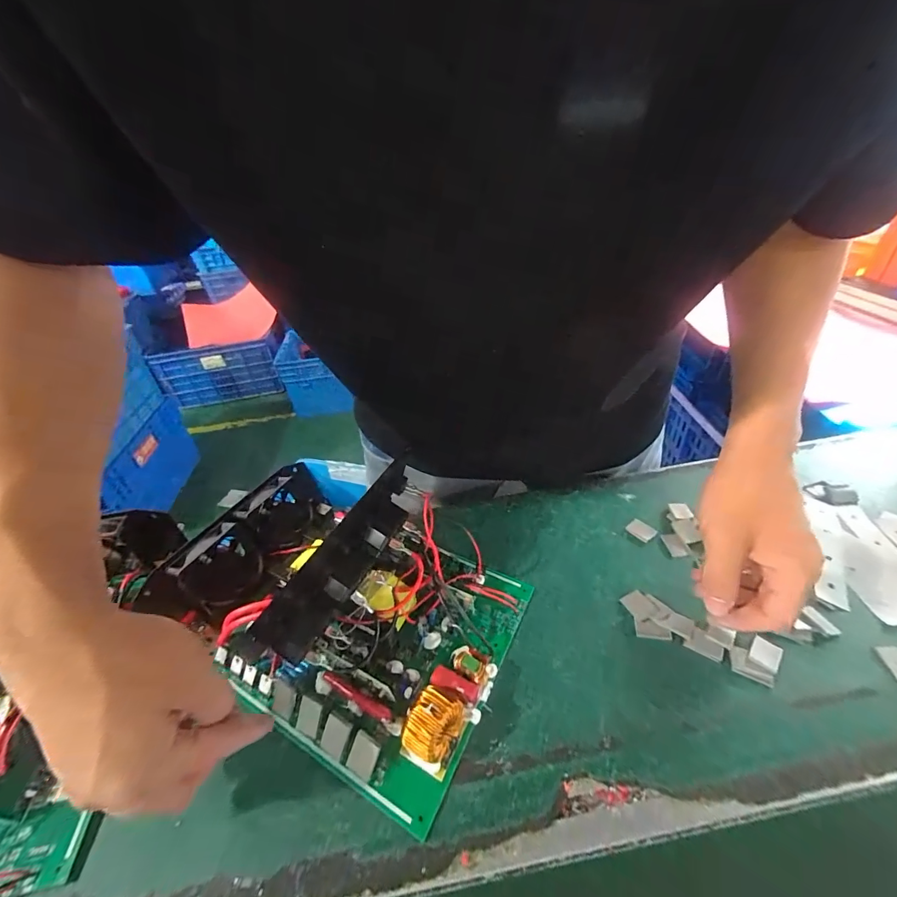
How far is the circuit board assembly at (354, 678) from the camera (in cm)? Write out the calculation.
Edge pixels: (137, 580), (435, 819)
Actual size ≈ 31.3 cm
Size in the image = √((435 - 137)² + (819 - 580)²) = 382 px
Focal length ≈ 410 px
Depth = focal length × actual size / size in the image = 410 × 31.3 / 382 = 33.6 cm
